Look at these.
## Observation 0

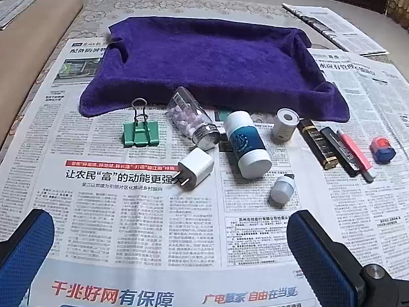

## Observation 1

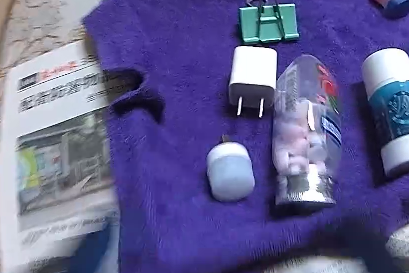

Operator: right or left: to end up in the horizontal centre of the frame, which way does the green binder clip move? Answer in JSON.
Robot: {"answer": "left"}
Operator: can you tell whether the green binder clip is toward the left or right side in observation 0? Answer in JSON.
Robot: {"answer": "left"}
